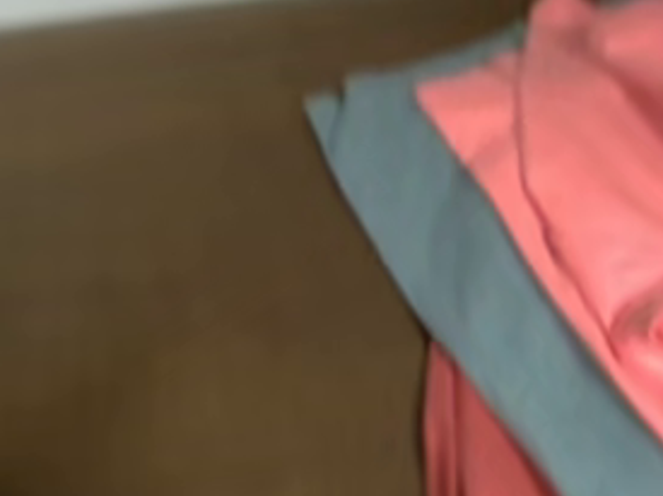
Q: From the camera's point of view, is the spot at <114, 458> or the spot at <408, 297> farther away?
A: The spot at <408, 297>
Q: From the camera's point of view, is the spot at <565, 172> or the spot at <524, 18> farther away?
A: The spot at <524, 18>
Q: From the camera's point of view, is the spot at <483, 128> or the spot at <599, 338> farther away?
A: The spot at <483, 128>
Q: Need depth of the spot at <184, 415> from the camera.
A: Roughly 14.1 inches
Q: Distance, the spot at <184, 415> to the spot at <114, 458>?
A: Roughly 1.4 inches
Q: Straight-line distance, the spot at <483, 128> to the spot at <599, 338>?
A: Roughly 6.3 inches
